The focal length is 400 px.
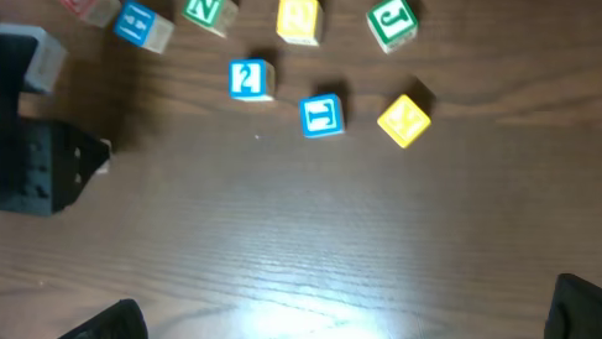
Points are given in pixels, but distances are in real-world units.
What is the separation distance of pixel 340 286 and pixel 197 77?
0.751 feet

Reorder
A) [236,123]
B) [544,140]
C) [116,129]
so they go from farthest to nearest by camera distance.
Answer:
[116,129] → [236,123] → [544,140]

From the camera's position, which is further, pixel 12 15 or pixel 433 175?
pixel 12 15

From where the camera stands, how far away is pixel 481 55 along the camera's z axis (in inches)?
12.54

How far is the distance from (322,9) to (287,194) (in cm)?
16.4

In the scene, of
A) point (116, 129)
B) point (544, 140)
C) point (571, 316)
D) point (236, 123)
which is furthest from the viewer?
point (116, 129)

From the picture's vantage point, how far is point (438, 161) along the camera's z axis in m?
0.332

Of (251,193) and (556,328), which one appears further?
(251,193)

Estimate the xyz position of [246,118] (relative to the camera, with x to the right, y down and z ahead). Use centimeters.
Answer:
(-4.8, -4.6, 36.6)

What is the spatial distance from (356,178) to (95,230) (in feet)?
0.856

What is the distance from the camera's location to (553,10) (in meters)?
0.304

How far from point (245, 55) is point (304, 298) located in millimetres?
225

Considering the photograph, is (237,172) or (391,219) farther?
(237,172)

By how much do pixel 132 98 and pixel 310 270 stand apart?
23.0 centimetres

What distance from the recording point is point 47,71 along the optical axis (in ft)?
1.001

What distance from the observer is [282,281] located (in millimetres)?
369

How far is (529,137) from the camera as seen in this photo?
0.314 meters

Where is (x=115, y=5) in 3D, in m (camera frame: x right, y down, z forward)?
(-0.167, -0.149, 0.379)

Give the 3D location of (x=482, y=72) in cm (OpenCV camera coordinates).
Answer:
(15.0, -8.0, 31.9)

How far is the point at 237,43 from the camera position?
0.363 m

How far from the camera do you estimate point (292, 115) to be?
356 mm

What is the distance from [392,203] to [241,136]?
147mm

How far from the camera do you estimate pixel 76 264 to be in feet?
1.363
